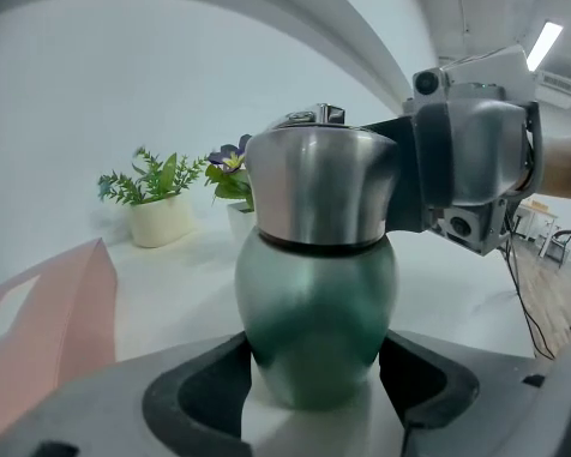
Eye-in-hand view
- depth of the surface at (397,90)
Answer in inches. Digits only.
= 39.8
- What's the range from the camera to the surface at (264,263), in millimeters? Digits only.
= 55
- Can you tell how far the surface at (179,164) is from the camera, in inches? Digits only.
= 13.3
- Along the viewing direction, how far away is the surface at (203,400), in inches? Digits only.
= 1.7
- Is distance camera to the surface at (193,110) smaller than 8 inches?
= No
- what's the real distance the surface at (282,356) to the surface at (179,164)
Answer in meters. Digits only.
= 0.391
